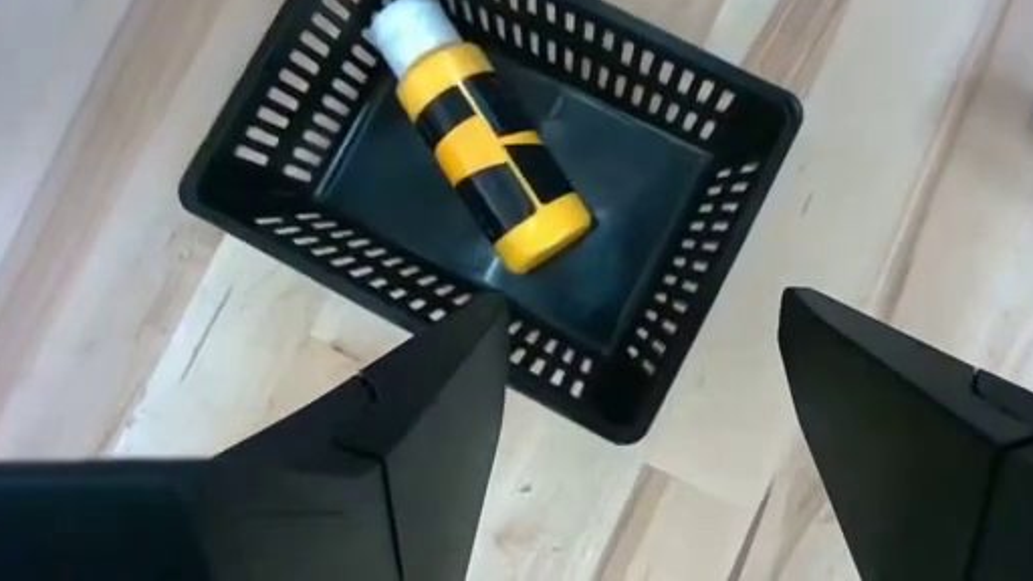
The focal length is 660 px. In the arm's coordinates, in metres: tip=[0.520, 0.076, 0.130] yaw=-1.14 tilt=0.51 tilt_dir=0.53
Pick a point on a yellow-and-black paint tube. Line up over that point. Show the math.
Yellow-and-black paint tube: pixel (477, 128)
Going straight down, the gripper lands at: (650, 323)
Error right in the picture ~ -0.055 m
Error up in the picture ~ 0.063 m
Picture right, in the arm's axes = (cos(yaw), sin(yaw)) = (cos(-1.14), sin(-1.14)) = (0.418, -0.909)
Picture up, in the arm's axes = (-sin(yaw), cos(yaw)) = (0.909, 0.418)
Move = error right * picture right + error up * picture up = -0.055 * (0.418, -0.909) + 0.063 * (0.909, 0.418) = (0.034, 0.076) m
New position = tip + move = (0.520, 0.076) + (0.034, 0.076) = (0.554, 0.152) m
Length of the move = sqrt(0.034**2 + 0.076**2) = 0.083 m
Lined up before moving (within 0.02 m)? 0.083 >= 0.02, so no
